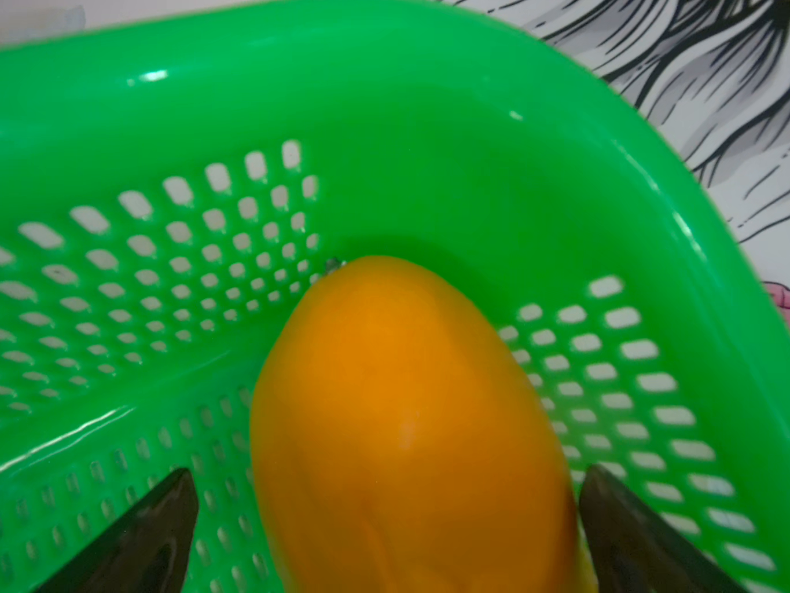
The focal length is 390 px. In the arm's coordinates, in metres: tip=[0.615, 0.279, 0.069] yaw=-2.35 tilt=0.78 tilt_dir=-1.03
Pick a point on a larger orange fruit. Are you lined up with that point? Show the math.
Larger orange fruit: pixel (368, 415)
Spot straight below the gripper: (389, 483)
Error right in the image ≈ -0.009 m
Error up in the image ≈ 0.016 m
Image right, in the arm's axes = (cos(yaw), sin(yaw)) = (cos(-2.35), sin(-2.35)) = (-0.703, -0.711)
Image up, in the arm's axes = (-sin(yaw), cos(yaw)) = (0.711, -0.703)
Move = error right · image right + error up · image up = -0.009 · (-0.703, -0.711) + 0.016 · (0.711, -0.703) = (0.018, -0.005) m
Goal = tip + move = (0.615, 0.279) + (0.018, -0.005) = (0.633, 0.274) m
Distance to move = √(0.018² + (-0.005)²) = 0.019 m
Lined up (within 0.02 m)? 0.019 < 0.02, so yes
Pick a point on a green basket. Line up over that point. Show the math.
Green basket: pixel (106, 196)
Spot straight below the gripper: (389, 483)
Error right in the image ≈ -0.060 m
Error up in the image ≈ 0.053 m
Image right, in the arm's axes = (cos(yaw), sin(yaw)) = (cos(-2.35), sin(-2.35)) = (-0.703, -0.711)
Image up, in the arm's axes = (-sin(yaw), cos(yaw)) = (0.711, -0.703)
Move = error right · image right + error up · image up = -0.060 · (-0.703, -0.711) + 0.053 · (0.711, -0.703) = (0.080, 0.005) m
Goal = tip + move = (0.615, 0.279) + (0.080, 0.005) = (0.695, 0.284) m
Distance to move = √(0.080² + 0.005²) = 0.080 m
Lined up before the move (within 0.02 m)? 0.080 ≥ 0.02, so no
